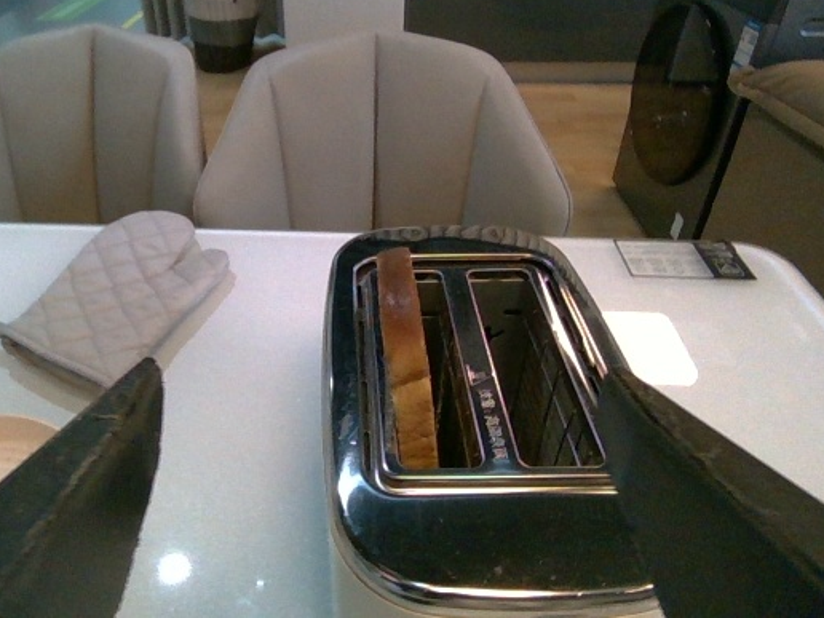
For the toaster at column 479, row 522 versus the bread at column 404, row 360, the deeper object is the bread.
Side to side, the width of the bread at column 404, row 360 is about 2.1 centimeters.
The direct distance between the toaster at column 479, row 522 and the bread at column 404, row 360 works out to 8.1 centimeters.
